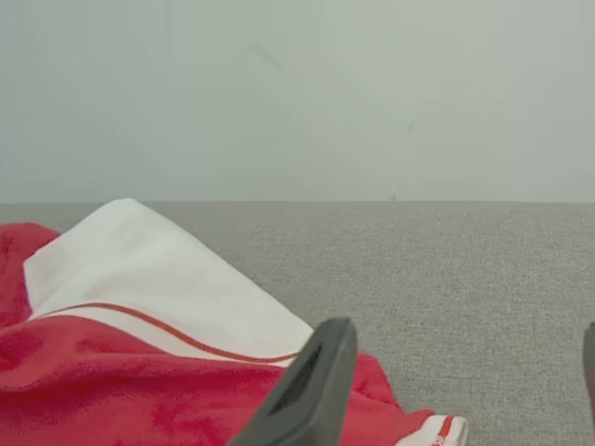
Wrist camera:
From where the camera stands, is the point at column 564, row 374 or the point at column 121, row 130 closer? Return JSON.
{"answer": "point at column 564, row 374"}

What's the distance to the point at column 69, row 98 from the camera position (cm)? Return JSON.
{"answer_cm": 80.3}

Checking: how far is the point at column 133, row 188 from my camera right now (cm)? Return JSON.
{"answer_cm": 83.5}

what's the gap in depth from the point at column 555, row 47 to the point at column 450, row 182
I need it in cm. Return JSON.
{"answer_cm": 10.1}

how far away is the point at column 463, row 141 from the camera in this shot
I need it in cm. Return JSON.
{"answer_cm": 68.3}

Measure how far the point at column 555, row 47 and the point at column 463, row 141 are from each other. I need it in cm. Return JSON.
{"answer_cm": 15.1}

